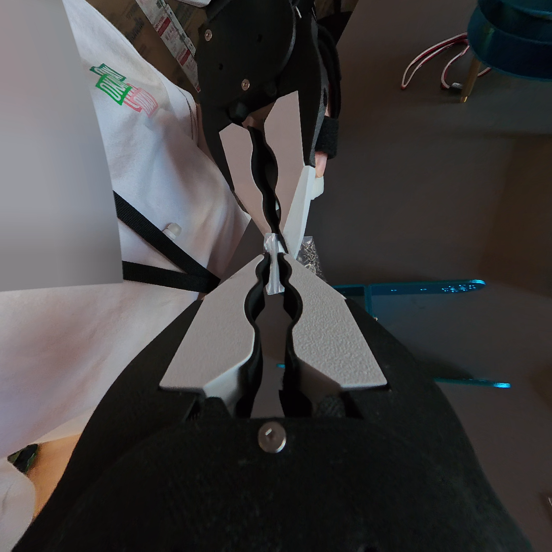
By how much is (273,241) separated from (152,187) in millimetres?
145

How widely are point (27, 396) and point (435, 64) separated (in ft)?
1.416

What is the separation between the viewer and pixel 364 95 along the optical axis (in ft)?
0.767

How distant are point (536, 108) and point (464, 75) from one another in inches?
2.52

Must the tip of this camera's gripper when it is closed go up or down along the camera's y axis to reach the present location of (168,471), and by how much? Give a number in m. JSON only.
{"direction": "down", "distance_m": 0.051}

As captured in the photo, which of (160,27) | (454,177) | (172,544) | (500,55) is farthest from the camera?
(160,27)

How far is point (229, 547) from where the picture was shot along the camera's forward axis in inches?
1.46

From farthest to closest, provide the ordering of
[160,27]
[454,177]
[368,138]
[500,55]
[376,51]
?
[160,27] > [376,51] > [368,138] > [454,177] > [500,55]

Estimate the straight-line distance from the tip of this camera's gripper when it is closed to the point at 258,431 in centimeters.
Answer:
11.2

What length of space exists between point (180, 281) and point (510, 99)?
310 millimetres

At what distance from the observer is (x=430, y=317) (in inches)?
6.10

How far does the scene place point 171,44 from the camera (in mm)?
1923

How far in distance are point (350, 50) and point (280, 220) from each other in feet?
0.830

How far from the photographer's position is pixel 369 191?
0.199 meters

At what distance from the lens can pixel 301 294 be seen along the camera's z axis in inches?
3.88

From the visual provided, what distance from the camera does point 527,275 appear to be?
0.143 metres

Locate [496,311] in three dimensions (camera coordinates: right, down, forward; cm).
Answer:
(13.6, 2.2, 14.3)

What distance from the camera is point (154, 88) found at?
0.785ft

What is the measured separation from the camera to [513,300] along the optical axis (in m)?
0.141

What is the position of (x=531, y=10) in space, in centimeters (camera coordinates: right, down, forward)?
(12.7, -13.2, 11.5)

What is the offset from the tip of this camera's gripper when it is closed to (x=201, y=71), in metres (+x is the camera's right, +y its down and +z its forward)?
(-0.048, -0.124, 0.002)

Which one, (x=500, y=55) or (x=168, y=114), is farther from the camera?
(x=168, y=114)

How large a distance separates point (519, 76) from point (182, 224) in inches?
10.54

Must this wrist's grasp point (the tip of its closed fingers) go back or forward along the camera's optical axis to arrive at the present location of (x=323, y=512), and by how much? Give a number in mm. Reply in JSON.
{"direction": "back", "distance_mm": 113}

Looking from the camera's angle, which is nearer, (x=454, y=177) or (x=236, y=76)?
(x=236, y=76)

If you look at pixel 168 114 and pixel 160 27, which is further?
pixel 160 27

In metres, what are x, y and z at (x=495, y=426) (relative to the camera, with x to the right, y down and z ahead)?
(0.121, 0.083, 0.128)
